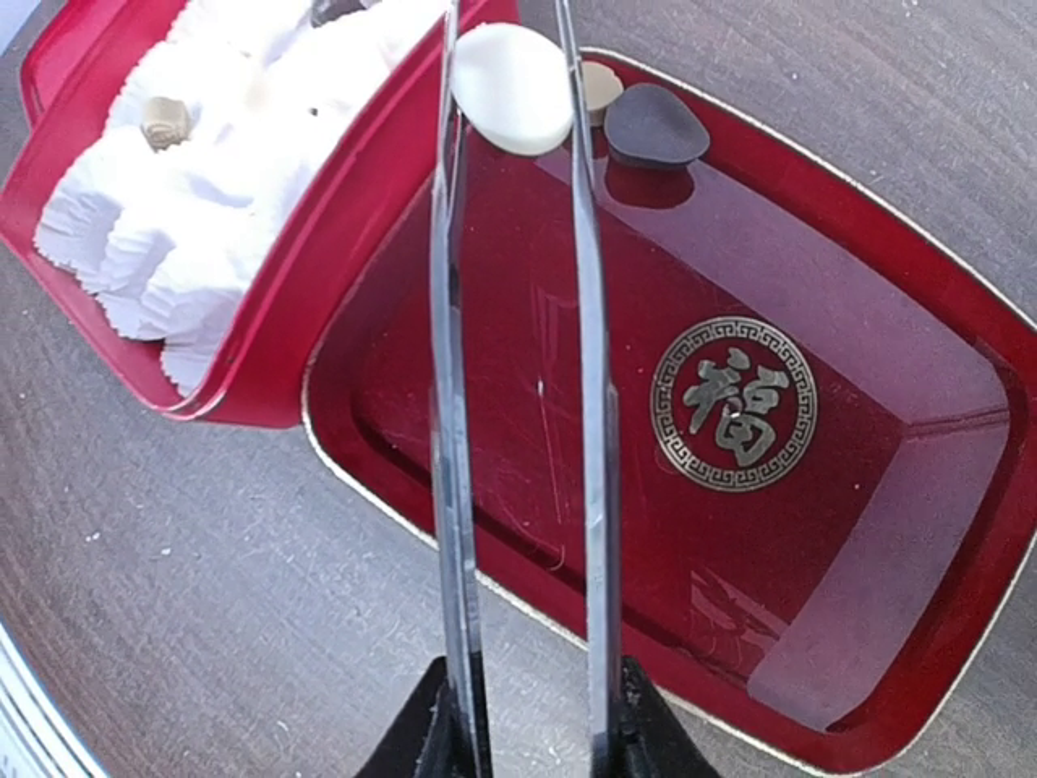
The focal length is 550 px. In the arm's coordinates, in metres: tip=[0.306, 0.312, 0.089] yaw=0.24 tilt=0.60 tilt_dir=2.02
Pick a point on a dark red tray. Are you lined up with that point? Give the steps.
Dark red tray: pixel (827, 542)
Going straight down, the gripper lands at: (564, 607)
Offset right in the image ≈ 0.085 m
Offset up in the image ≈ 0.012 m
Image right, in the arm's axes = (cos(yaw), sin(yaw)) = (cos(0.24), sin(0.24)) = (0.971, 0.238)
Image up, in the arm's axes = (-sin(yaw), cos(yaw)) = (-0.238, 0.971)
Move = offset right * image right + offset up * image up = 0.085 * (0.971, 0.238) + 0.012 * (-0.238, 0.971) = (0.080, 0.032) m
New position = tip + move = (0.306, 0.312) + (0.080, 0.032) = (0.386, 0.344) m
Distance to move = sqrt(0.080^2 + 0.032^2) = 0.086 m
Lined up (within 0.02 m)? 0.086 >= 0.02, so no
